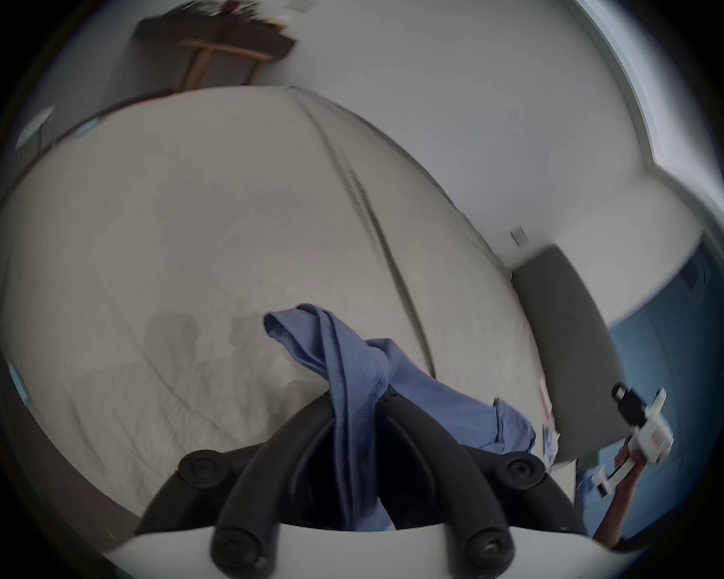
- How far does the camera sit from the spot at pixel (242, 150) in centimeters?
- 29.7 centimeters.
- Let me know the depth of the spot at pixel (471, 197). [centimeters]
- 123.0 centimeters.
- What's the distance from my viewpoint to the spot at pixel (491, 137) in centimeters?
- 91.0 centimeters.
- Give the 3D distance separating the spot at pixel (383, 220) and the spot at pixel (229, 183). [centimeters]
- 32.4 centimeters.
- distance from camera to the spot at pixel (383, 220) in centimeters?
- 46.5 centimeters.
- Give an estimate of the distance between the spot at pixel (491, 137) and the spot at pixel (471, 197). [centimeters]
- 43.1 centimeters.
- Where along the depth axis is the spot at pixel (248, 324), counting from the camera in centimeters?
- 18.5 centimeters.
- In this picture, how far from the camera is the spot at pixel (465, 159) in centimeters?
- 105.8 centimeters.
